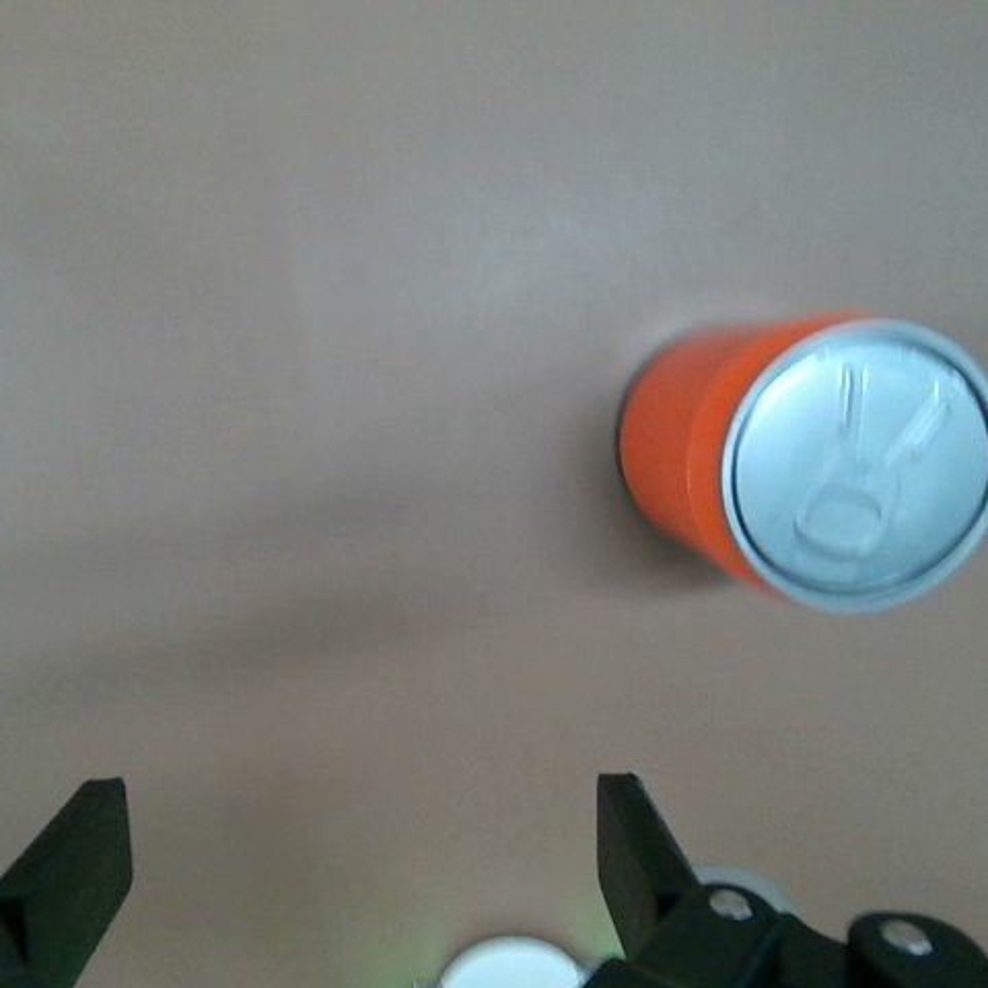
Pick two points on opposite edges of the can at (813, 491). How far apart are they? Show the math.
Real span ≈ 16.7 cm
Opposite edges: (813, 315), (813, 604)
Span in pixels = 604 − 315 = 289 px
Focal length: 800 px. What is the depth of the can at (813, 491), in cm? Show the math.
Depth = focal length × real span ÷ span in pixels = 800 × 16.7 ÷ 289 = 46.2 cm
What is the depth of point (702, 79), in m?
0.59
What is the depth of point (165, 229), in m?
0.62
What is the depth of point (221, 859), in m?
0.72
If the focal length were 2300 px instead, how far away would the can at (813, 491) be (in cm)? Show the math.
Depth = focal length × real span ÷ span in pixels = 2300 × 16.7 ÷ 289 = 132.9 cm
